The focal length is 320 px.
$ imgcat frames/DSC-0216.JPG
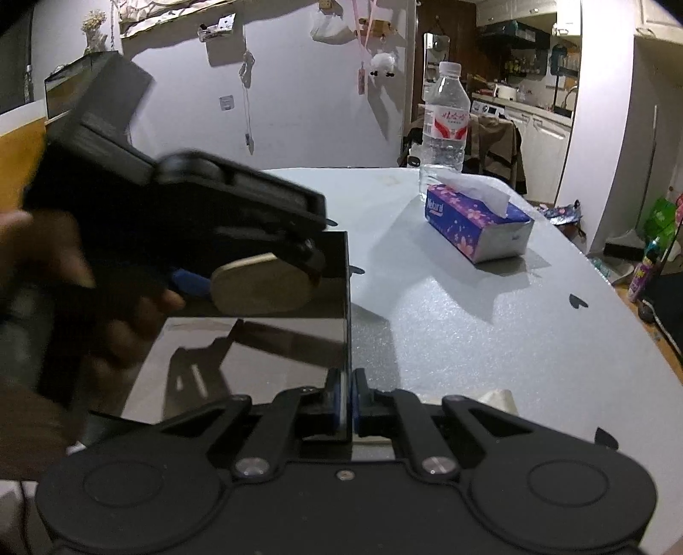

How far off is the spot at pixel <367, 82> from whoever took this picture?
952 mm
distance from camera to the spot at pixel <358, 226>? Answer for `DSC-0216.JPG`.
407 mm
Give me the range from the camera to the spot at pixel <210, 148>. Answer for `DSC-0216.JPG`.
1085 mm
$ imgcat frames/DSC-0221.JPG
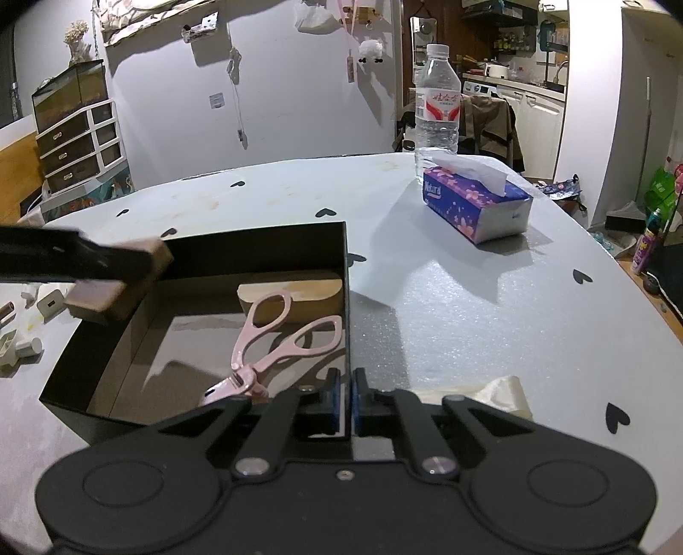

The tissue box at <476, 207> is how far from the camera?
308 mm
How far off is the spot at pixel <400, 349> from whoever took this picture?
234 mm
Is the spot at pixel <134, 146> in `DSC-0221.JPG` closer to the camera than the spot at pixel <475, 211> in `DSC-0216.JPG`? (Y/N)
N
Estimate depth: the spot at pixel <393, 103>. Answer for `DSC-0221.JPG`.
1022 mm
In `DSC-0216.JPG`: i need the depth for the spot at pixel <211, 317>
268 mm
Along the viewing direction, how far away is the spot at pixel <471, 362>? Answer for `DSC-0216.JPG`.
233 mm
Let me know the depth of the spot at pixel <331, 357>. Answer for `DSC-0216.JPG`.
236 mm
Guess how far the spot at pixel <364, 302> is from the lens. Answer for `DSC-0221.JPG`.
276 mm
